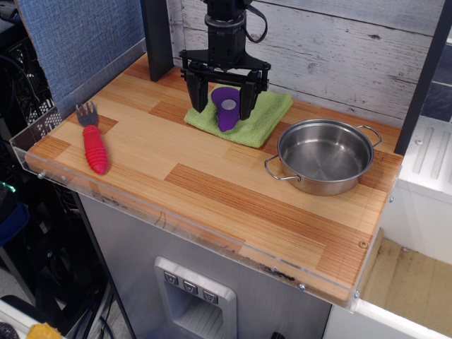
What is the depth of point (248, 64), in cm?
45.4
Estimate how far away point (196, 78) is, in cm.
47.2
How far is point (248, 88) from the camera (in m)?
0.459
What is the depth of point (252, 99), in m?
0.466
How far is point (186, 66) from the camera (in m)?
0.481
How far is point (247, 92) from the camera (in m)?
0.462
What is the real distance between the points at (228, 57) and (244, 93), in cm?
4.2
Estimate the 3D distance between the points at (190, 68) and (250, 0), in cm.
9.7
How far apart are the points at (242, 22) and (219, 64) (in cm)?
4.9
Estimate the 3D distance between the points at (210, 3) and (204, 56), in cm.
6.3
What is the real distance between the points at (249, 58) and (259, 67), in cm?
2.3
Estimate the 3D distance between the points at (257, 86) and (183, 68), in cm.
8.7
